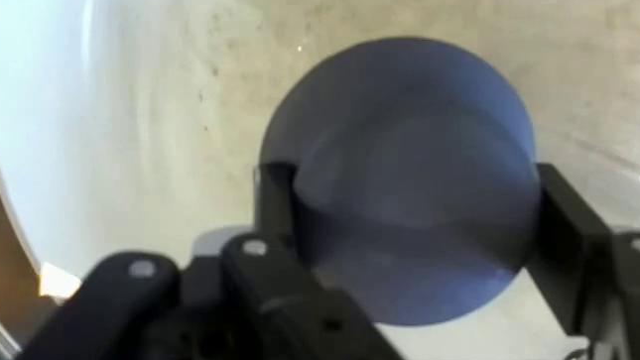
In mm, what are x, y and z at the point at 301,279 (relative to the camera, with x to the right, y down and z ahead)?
(-3, 16, 116)

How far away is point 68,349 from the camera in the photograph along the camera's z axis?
9.7 centimetres

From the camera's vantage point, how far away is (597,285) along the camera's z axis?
0.134 m

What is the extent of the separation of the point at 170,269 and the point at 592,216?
0.081m

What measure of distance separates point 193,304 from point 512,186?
70 millimetres

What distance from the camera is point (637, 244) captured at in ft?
0.431

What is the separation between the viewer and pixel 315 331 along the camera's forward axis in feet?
0.316

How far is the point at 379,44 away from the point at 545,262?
0.058 meters

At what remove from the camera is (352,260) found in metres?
0.151

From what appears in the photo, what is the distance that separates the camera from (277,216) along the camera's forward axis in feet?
0.456

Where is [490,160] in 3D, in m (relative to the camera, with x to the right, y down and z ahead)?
(0.034, -0.004, 0.149)

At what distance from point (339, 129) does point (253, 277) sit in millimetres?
45

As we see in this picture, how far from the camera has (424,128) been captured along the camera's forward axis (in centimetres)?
14.8

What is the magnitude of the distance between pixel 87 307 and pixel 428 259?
71 mm

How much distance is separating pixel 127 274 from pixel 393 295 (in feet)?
0.200

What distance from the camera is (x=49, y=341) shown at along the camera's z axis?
99 millimetres

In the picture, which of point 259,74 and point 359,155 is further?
point 259,74

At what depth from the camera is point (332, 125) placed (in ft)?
0.497

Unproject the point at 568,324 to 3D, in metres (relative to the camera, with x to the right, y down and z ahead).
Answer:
(0.047, 0.028, 0.145)

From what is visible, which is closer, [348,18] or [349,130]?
[349,130]

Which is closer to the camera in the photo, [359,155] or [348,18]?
[359,155]
